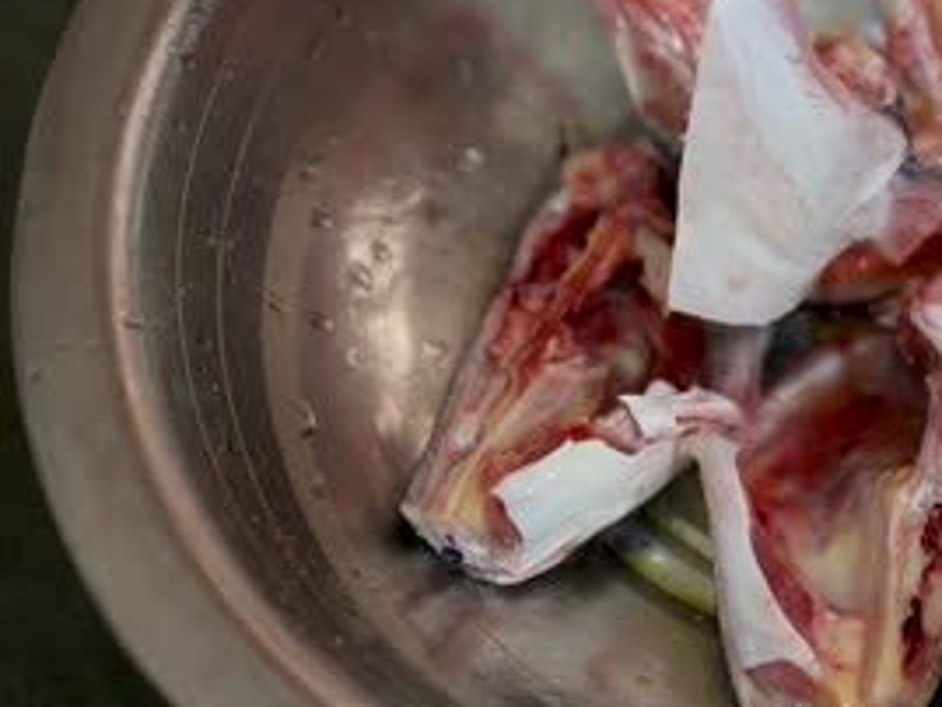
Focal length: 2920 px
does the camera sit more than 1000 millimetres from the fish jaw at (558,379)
No.
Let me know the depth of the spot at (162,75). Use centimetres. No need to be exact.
47 centimetres.
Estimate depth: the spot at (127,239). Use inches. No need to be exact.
18 inches.
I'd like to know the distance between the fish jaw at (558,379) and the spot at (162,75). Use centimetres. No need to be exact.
8 centimetres.
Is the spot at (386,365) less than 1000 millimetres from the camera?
Yes.
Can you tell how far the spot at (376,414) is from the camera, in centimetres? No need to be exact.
50 centimetres.
